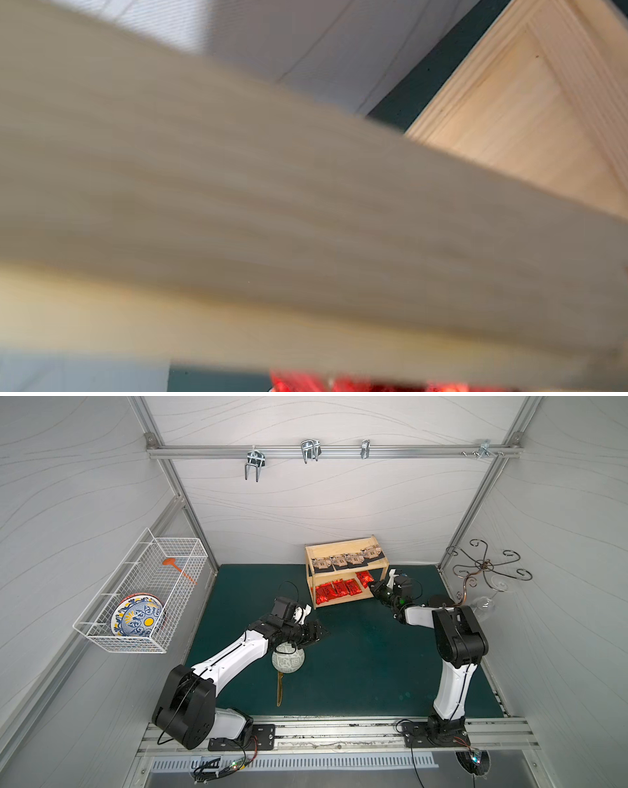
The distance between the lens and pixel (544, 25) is 19.8 cm.
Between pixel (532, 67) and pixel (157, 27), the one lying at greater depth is pixel (157, 27).
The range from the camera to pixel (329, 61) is 34.8 cm.
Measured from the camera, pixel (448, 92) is 24.7 cm away.
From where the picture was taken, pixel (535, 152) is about 19.2 cm away.
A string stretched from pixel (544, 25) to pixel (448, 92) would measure 5.9 cm.
